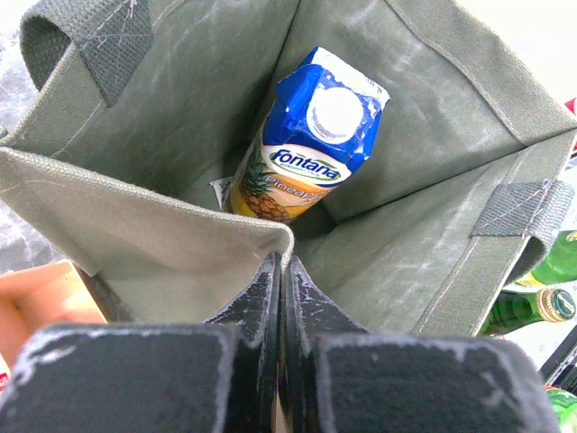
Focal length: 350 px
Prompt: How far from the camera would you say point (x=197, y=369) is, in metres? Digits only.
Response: 0.032

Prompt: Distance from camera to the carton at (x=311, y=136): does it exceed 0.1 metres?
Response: Yes.

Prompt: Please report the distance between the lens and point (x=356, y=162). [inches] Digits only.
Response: 8.8

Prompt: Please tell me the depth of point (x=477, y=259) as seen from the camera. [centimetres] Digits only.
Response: 18.1

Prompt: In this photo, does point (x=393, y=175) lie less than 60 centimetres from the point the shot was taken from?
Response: Yes.

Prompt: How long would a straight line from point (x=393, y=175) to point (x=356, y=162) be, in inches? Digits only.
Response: 3.5

